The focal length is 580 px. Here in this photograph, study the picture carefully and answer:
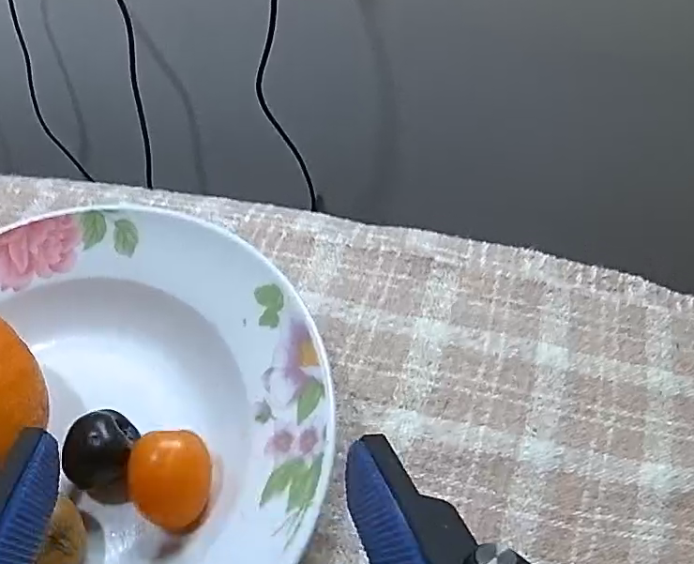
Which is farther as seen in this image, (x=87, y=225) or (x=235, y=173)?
(x=235, y=173)

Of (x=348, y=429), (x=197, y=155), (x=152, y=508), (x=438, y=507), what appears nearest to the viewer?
(x=438, y=507)

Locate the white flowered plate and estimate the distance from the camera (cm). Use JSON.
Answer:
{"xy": [293, 435], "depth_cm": 15.1}

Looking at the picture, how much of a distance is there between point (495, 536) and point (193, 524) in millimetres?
90

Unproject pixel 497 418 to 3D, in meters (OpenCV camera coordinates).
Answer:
(0.052, 0.044, 0.185)

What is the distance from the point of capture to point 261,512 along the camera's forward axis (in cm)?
13.8

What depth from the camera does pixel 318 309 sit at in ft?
0.705

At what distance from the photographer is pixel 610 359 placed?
0.200m

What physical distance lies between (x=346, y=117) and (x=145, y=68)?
0.166m

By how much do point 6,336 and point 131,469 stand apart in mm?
54

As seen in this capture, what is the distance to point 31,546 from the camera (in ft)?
0.276

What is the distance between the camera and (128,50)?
1.340ft

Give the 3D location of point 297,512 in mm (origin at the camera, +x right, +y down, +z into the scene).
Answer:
(-10, 55, 132)

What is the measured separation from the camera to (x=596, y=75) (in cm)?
33.6

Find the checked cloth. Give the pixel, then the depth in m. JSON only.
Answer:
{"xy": [569, 379], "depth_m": 0.195}

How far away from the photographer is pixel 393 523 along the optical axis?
0.092 meters

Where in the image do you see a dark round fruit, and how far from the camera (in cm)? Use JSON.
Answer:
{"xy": [100, 449], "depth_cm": 15.0}

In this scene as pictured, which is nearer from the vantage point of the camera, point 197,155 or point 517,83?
point 517,83

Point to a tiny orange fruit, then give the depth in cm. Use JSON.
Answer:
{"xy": [171, 478], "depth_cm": 14.5}

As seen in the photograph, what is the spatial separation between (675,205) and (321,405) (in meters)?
0.360

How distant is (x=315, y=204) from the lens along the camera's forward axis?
1.599ft
